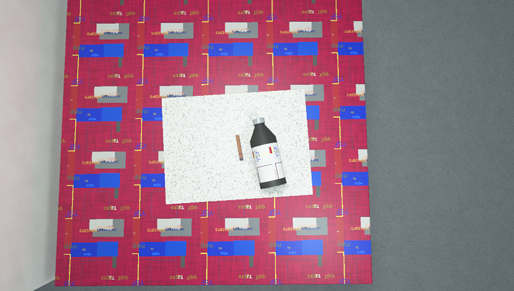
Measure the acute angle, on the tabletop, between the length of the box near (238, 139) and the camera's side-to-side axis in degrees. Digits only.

80

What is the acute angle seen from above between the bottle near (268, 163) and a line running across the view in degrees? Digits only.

77

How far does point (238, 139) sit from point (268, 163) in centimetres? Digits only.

11

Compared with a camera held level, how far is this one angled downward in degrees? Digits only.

85

